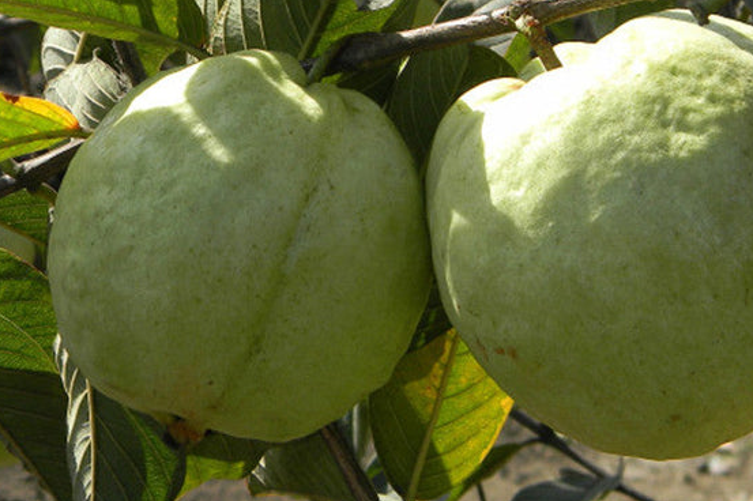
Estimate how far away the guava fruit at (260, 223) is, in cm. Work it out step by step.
Edges: (240, 50), (240, 440)
True size ≈ 8.9 cm
Apparent size = 440 - 50 = 390 px
Focal length ≈ 2730 px
Depth = focal length · true size / apparent size = 2730 · 8.9 / 390 = 62.3 cm
